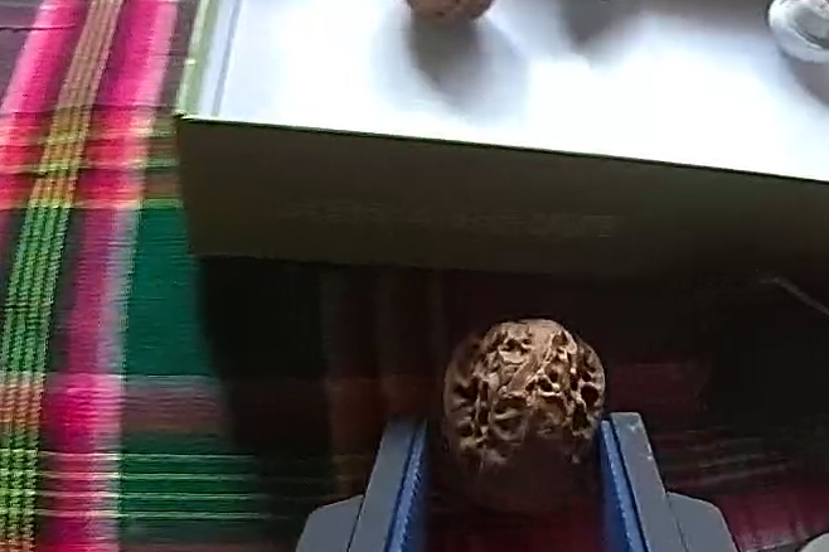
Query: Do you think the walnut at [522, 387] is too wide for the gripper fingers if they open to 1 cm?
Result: Yes.
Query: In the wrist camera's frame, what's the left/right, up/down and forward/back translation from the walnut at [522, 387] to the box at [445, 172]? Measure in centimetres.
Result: left: 1.2, up: 3.3, forward: 1.5
